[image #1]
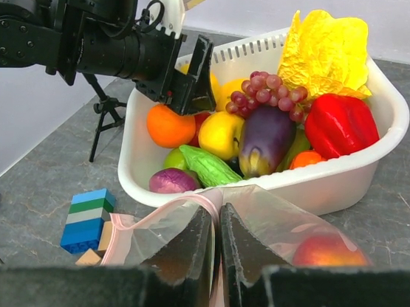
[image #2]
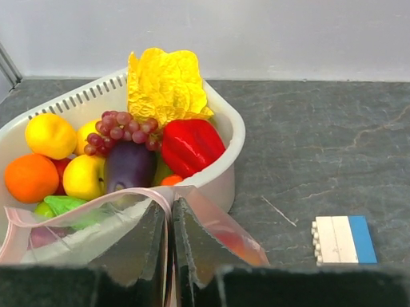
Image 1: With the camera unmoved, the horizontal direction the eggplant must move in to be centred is left.
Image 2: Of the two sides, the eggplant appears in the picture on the left.
